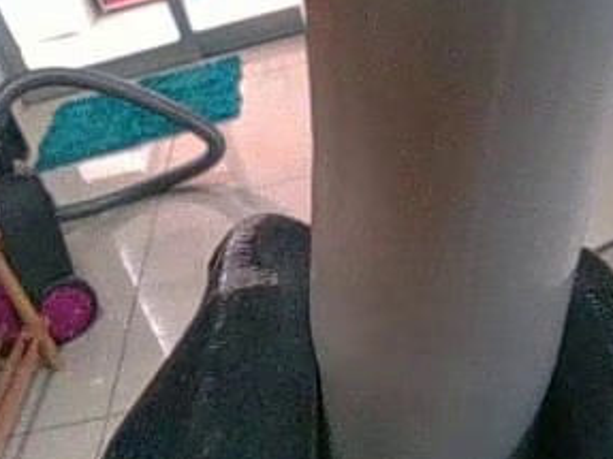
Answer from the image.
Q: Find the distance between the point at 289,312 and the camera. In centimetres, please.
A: 6.5 centimetres
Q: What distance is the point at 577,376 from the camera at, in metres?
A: 0.066 metres
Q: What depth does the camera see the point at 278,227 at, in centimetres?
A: 7.3 centimetres
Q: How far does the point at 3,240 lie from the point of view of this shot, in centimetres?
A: 123.3 centimetres
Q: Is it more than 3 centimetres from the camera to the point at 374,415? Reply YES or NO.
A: YES
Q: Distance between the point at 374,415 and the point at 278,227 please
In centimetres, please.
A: 1.8 centimetres
